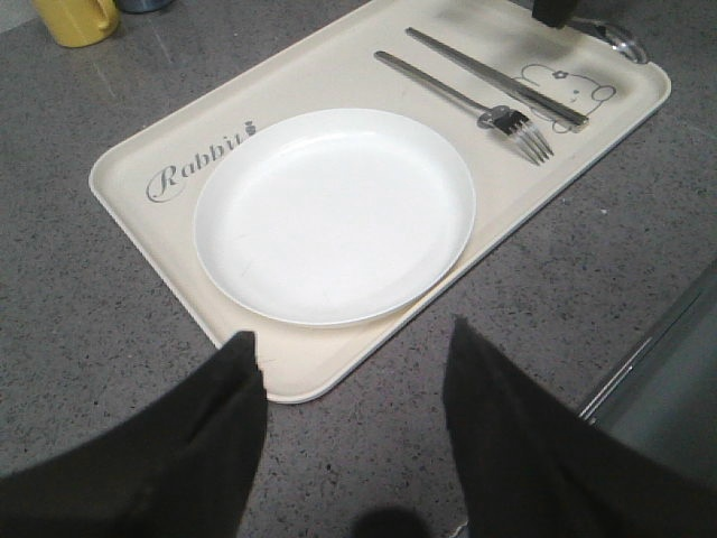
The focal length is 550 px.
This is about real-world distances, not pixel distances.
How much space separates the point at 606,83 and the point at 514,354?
9.59 inches

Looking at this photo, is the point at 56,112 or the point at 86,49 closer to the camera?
the point at 56,112

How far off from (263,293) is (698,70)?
36.7cm

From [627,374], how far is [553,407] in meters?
0.236

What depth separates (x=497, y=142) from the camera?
399mm

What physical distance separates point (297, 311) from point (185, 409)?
0.246 m

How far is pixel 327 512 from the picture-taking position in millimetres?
264

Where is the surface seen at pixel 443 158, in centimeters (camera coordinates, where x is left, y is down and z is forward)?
(-5.8, -5.9, 38.2)

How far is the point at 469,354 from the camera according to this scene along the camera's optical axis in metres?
0.109

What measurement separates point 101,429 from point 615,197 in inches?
13.30

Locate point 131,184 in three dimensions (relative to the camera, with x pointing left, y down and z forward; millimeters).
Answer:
(170, -45, 413)

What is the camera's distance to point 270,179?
1.309ft

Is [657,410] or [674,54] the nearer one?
[657,410]

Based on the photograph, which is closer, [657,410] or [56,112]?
[657,410]

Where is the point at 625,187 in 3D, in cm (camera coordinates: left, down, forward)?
(-17.5, -3.7, 36.3)

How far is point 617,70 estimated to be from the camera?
43.2 cm

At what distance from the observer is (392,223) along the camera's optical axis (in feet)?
1.188

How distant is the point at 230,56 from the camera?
19.86 inches

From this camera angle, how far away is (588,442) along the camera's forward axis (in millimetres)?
77

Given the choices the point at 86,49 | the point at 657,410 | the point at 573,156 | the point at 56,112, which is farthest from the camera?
the point at 86,49

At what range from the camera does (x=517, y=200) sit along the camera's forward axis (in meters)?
0.365

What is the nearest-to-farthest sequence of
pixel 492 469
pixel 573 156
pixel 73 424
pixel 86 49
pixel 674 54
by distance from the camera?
pixel 492 469
pixel 73 424
pixel 573 156
pixel 674 54
pixel 86 49

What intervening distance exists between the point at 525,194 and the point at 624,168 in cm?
7.0
